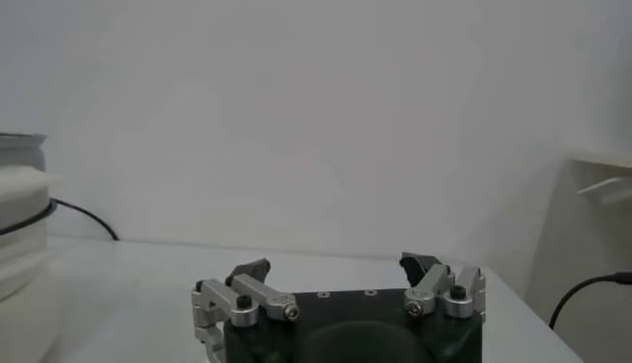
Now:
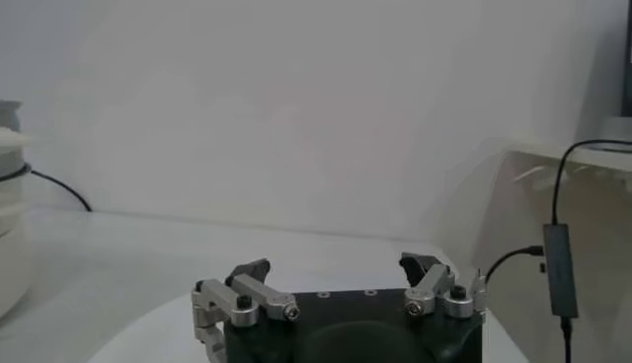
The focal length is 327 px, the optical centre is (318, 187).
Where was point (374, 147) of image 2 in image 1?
[416, 163]
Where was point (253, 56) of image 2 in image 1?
[282, 72]
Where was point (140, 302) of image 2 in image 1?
[175, 351]
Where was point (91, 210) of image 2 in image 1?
[118, 239]
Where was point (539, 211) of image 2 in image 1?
[612, 228]
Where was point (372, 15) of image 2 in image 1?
[410, 21]
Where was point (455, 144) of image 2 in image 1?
[507, 156]
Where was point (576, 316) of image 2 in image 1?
out of view
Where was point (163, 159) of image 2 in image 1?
[190, 184]
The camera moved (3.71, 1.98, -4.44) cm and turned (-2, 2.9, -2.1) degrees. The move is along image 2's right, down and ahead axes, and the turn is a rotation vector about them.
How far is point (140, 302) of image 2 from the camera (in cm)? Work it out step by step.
Same point in image 1: (175, 351)
Lens distortion: small
Corrected for the turn = (175, 351) rotated by (2, -2.9, 2.1) degrees = (152, 335)
Disparity in y = 335 - 302 = 33 px
Pixels from centre = 335 - 187 = 148 px
Depth = (focal length * move down - pixels from centre * move ahead) / disparity = (327 * 1.98 - 148 * (-4.44)) / 33 = (647.46 - (-657.12)) / 33 = 1304.58 / 33 = 39.5 cm
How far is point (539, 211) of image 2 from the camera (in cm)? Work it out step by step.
Same point in image 1: (612, 228)
Lens distortion: small
Corrected for the turn = (612, 228) rotated by (2, -2.9, 2.1) degrees = (581, 225)
Disparity in x = 581 - 539 = 42 px
Pixels from centre = 581 - 318 = 263 px
Depth = (focal length * move right - pixels from centre * move ahead) / disparity = (327 * 3.71 - 263 * (-4.44)) / 42 = (1213.17 - (-1167.72)) / 42 = 2380.89 / 42 = 56.7 cm
